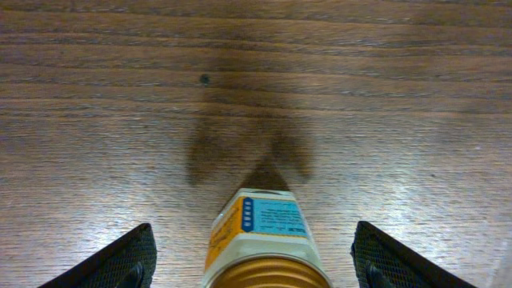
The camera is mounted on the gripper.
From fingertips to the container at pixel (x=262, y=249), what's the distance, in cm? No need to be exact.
2

